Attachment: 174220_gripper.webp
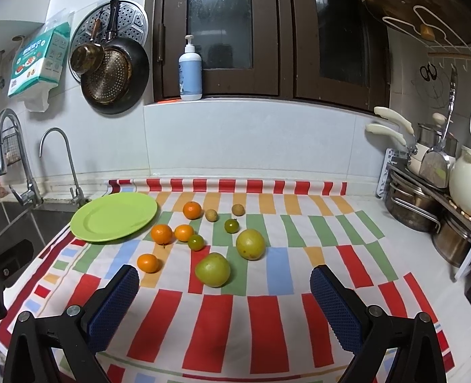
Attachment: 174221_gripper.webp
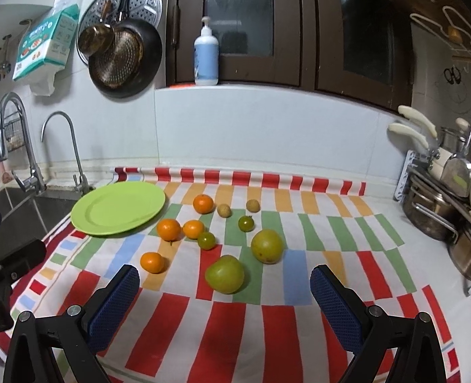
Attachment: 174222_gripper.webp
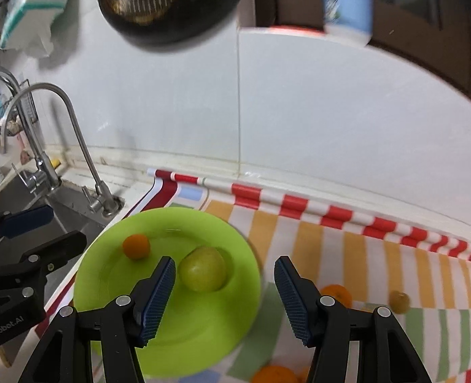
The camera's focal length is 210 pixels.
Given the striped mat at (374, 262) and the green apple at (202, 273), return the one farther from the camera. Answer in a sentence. The striped mat is the farther one.
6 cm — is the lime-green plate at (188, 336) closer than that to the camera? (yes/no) No
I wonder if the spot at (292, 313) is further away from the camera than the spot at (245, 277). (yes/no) No
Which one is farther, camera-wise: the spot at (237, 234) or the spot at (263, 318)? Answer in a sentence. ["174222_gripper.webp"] The more distant is the spot at (237, 234).
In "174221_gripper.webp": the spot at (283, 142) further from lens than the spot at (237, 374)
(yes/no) Yes
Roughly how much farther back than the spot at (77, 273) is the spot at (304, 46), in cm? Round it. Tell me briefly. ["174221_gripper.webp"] Roughly 20 cm.
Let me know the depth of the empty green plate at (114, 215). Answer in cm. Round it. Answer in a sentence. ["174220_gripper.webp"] I'd say 43 cm.
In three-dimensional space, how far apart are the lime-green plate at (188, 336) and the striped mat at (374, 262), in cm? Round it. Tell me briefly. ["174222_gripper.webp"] Around 25 cm, point to point.
